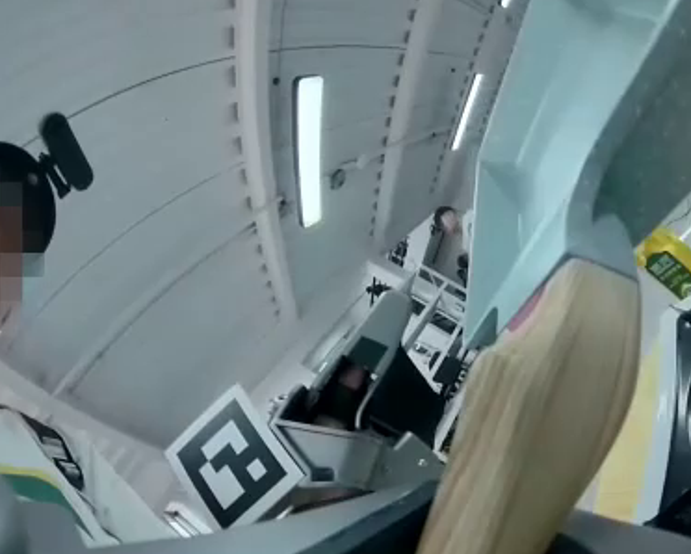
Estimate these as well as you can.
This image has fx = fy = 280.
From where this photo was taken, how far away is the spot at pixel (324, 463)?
0.13 metres
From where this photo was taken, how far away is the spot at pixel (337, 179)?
2.62 metres
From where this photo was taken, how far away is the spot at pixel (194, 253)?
2.29 metres
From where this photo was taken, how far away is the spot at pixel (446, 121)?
4.57 metres
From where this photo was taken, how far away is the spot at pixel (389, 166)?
3.88 metres
